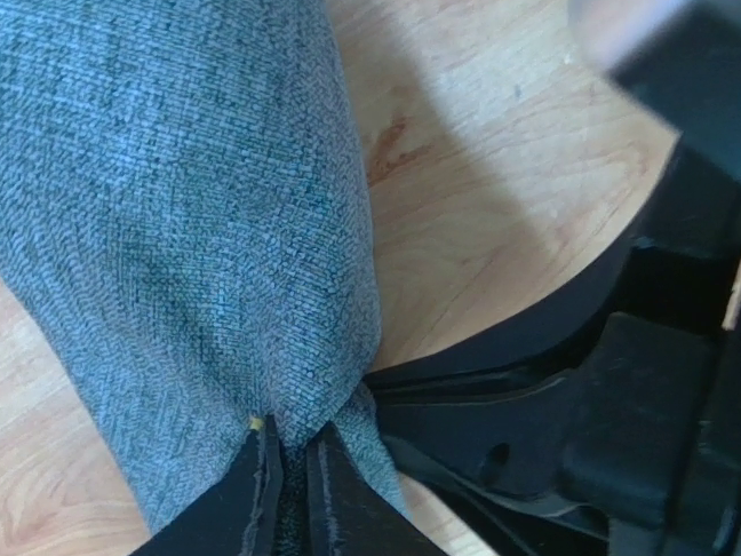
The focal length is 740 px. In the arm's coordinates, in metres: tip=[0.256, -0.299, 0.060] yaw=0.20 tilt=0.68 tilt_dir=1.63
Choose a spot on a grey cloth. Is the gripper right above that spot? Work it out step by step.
Grey cloth: at (103, 61)
Where the gripper would land: (275, 380)
Error right in the picture ≈ -0.034 m
Error up in the picture ≈ 0.070 m
Picture right, in the arm's axes = (cos(yaw), sin(yaw)) = (cos(0.20), sin(0.20)) = (0.980, 0.199)
Picture up, in the arm's axes = (-sin(yaw), cos(yaw)) = (-0.199, 0.980)
Move = error right × picture right + error up × picture up = -0.034 × (0.980, 0.199) + 0.070 × (-0.199, 0.980) = (-0.047, 0.062) m
Goal = tip + move = (0.256, -0.299) + (-0.047, 0.062) = (0.209, -0.237) m
Length of the move = √((-0.047)² + 0.062²) = 0.078 m
Lined up (within 0.02 m)? 0.078 ≥ 0.02, so no
